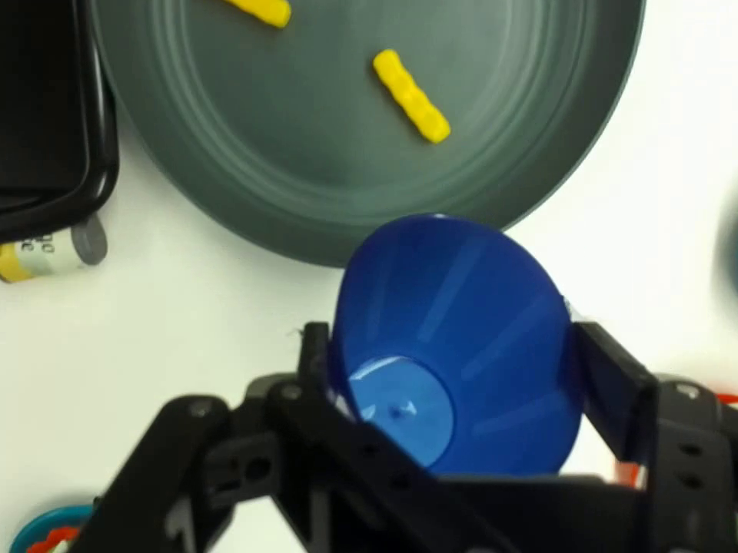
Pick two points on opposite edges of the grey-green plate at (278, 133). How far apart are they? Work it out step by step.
Real span ≈ 22.0 cm
Edge pixels: (138, 132), (599, 132)
Span in pixels = 599 - 138 = 461 px
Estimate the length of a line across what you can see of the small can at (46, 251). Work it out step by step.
Real span ≈ 2.1 cm
Edge pixels: (42, 236), (53, 274)
Span in pixels = √((53 - 42)² + (274 - 236)²) = 40 px
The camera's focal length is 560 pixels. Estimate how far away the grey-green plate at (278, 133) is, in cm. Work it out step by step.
Depth = focal length · real span / span in pixels = 560 · 22.0 / 461 = 26.7 cm
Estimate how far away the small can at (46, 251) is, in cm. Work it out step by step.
Depth = focal length · real span / span in pixels = 560 · 2.1 / 40 = 29.4 cm
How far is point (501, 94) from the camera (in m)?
0.295
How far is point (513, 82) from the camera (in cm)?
29.3
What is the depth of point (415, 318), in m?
0.193
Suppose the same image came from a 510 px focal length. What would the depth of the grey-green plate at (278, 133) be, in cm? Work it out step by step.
Depth = focal length · real span / span in pixels = 510 · 22.0 / 461 = 24.3 cm
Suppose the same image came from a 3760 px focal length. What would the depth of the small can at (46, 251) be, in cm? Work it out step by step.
Depth = focal length · real span / span in pixels = 3760 · 2.1 / 40 = 197.4 cm
